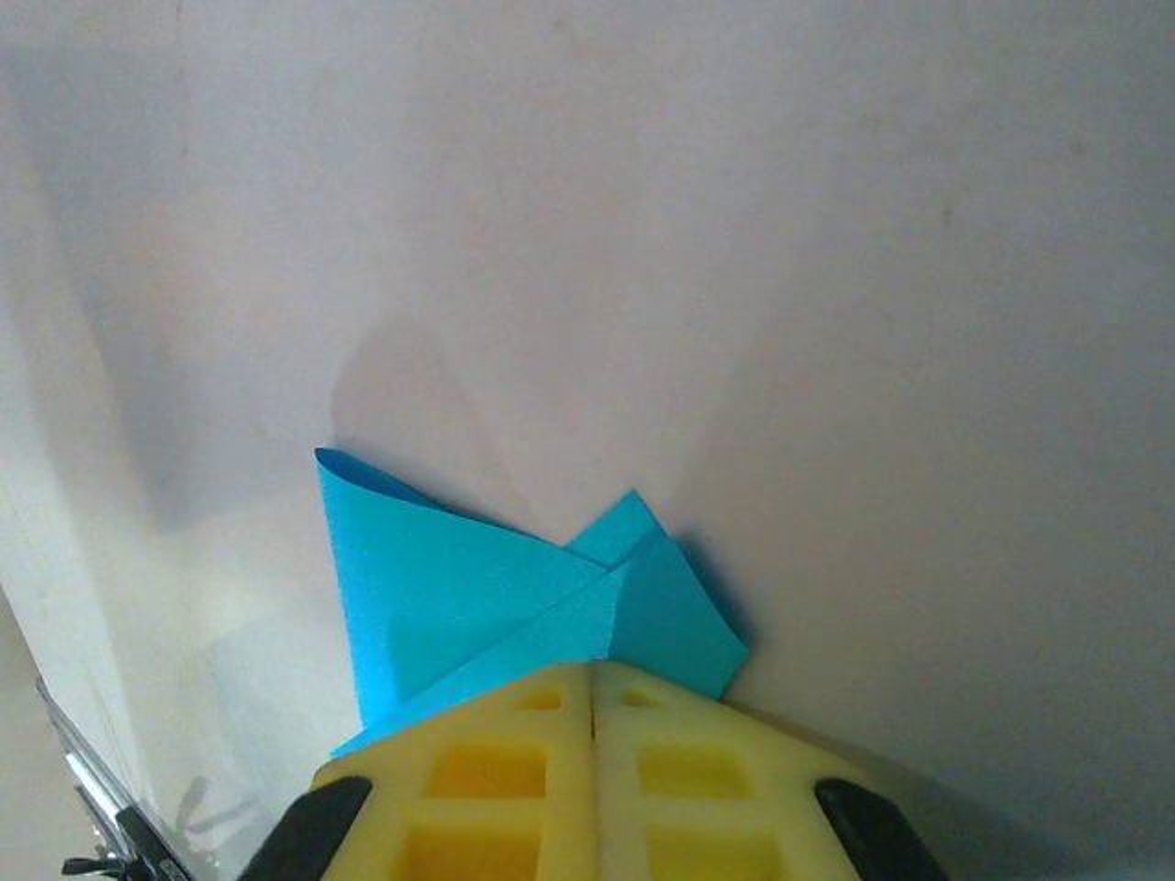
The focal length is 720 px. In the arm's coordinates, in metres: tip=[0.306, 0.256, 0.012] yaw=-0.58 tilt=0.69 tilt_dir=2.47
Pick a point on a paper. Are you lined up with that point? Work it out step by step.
Paper: pixel (463, 604)
Spot straight below the gripper: (602, 691)
Gap right in the picture ~ -0.024 m
Gap up in the picture ~ 0.004 m
Picture right, in the arm's axes = (cos(yaw), sin(yaw)) = (cos(-0.58), sin(-0.58)) = (0.836, -0.548)
Picture up, in the arm's axes = (-sin(yaw), cos(yaw)) = (0.548, 0.836)
Move = gap right * picture right + gap up * picture up = -0.024 * (0.836, -0.548) + 0.004 * (0.548, 0.836) = (-0.018, 0.016) m
Target = tip + move = (0.306, 0.256) + (-0.018, 0.016) = (0.288, 0.272) m
Length of the move = sqrt((-0.018)**2 + 0.016**2) = 0.024 m
Lined up (within 0.02 m)? 0.024 >= 0.02, so no
